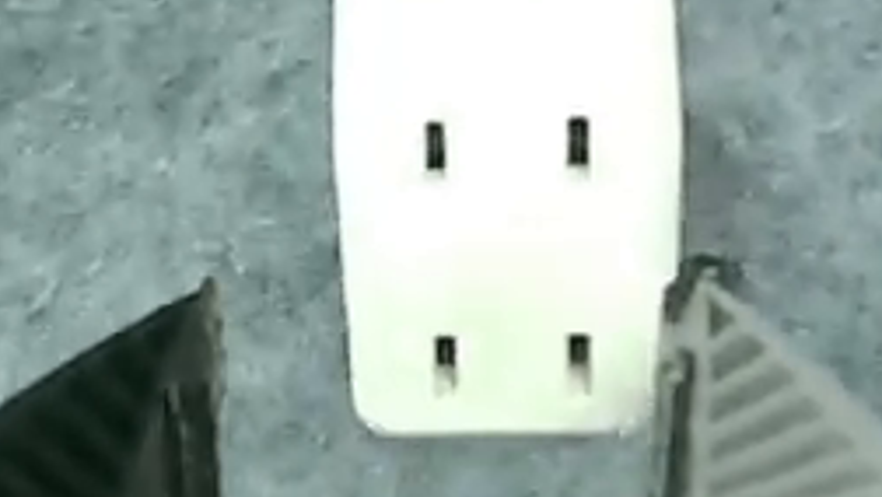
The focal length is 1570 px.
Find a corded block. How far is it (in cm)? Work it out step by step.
Position in the image: (505, 64)
Edges: (333, 129), (680, 121)
Span in pixels = √((680 - 333)² + (129 - 121)²) = 347 px
True span ≈ 2.8 cm
Depth = focal length · true span / span in pixels = 1570 · 2.8 / 347 = 12.7 cm
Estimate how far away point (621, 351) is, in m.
0.132
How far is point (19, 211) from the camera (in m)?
0.161
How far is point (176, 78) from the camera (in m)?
0.153
